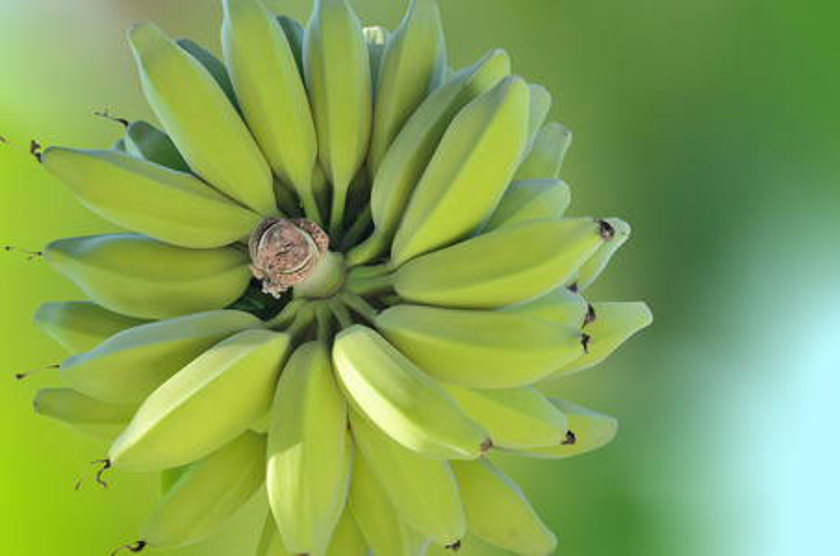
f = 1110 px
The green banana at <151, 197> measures 3.4 centimetres across.
